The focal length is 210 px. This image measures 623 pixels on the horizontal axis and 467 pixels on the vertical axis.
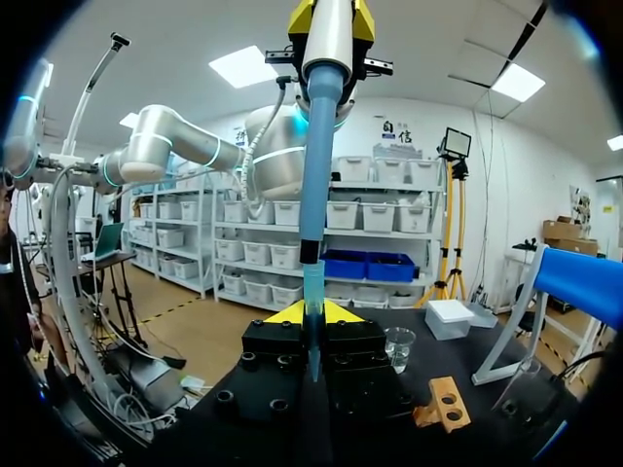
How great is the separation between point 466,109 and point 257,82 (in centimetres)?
270.6

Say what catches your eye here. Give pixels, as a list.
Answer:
- test tube [312,350]

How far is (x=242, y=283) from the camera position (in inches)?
85.31

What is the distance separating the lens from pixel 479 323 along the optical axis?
1.260 feet

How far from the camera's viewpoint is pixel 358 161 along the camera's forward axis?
5.614 ft

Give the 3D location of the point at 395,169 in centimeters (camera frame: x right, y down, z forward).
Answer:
(70.7, -50.9, 167.3)

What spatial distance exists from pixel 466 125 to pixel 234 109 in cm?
328.7

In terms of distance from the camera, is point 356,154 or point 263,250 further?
point 356,154

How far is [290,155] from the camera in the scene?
33.0 centimetres

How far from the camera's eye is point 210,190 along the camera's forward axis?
2.419 m

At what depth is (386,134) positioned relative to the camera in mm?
2156

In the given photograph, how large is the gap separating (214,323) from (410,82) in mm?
3298

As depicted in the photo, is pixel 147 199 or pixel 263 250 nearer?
pixel 263 250

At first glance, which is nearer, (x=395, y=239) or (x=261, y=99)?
(x=395, y=239)

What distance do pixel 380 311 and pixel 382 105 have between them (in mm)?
2444

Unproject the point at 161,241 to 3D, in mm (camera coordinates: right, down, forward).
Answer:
(-2323, 218, 2447)

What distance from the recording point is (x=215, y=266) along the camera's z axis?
219.1cm

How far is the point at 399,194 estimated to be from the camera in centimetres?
203.7
